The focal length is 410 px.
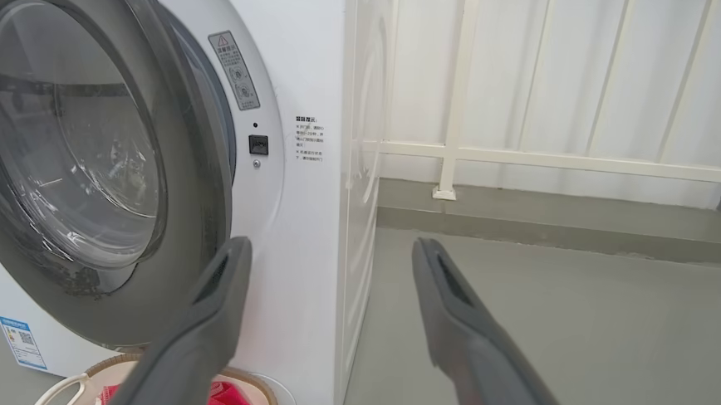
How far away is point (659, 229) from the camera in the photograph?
1.224 m

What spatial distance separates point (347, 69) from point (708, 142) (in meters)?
1.388

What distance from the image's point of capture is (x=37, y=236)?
1.628 feet

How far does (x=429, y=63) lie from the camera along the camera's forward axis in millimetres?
1239

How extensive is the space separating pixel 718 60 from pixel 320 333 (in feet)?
4.528

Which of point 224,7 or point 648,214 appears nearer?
point 224,7

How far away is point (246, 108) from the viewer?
0.426 metres

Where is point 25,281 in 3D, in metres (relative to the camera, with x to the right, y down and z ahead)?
(-0.458, 0.111, 0.512)

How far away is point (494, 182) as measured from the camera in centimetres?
142.6

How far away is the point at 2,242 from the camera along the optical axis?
500 mm

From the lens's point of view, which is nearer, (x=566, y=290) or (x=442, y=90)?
(x=566, y=290)

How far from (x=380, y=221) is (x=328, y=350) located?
0.749m

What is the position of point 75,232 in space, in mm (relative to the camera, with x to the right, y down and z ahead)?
(-388, 43, 517)

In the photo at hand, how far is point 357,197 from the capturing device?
55.9 cm

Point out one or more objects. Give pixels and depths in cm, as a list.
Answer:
- low grey step [576,225]: 122.5 cm
- white railing [463,51]: 109.4 cm

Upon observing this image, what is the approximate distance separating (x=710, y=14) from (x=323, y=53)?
1.198m

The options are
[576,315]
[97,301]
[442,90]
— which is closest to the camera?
[97,301]

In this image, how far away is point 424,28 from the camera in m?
1.200
